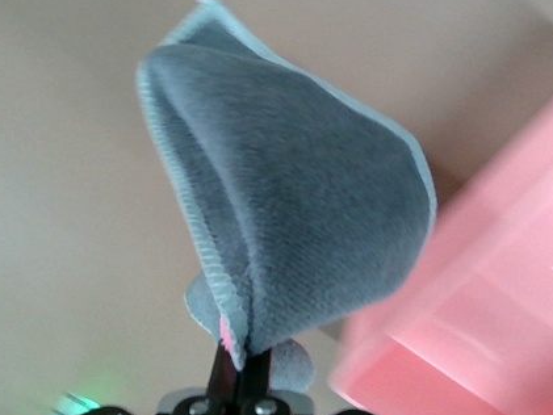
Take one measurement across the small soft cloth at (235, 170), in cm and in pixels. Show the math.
True span ≈ 10.5 cm
Endpoints: (139, 83), (377, 300)
Apparent span = √((377 − 139)² + (300 − 83)²) = 322 px
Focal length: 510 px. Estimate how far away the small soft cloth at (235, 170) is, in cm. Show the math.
Distance = focal length × true span / apparent span = 510 × 10.5 / 322 = 16.6 cm
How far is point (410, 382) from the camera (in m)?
0.465
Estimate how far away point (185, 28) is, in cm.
22.3
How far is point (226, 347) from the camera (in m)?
0.148
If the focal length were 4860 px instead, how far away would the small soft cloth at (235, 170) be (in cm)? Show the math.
Distance = focal length × true span / apparent span = 4860 × 10.5 / 322 = 158.5 cm
